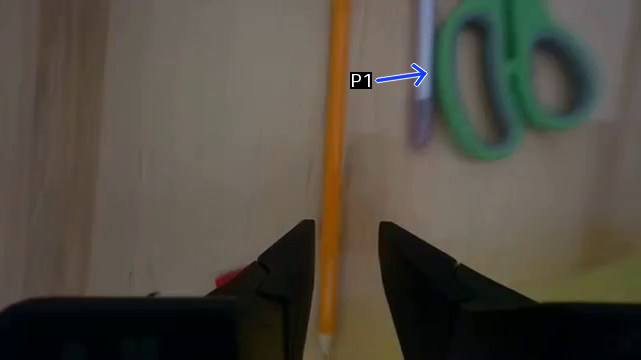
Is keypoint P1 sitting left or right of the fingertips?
right
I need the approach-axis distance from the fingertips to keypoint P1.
72 mm
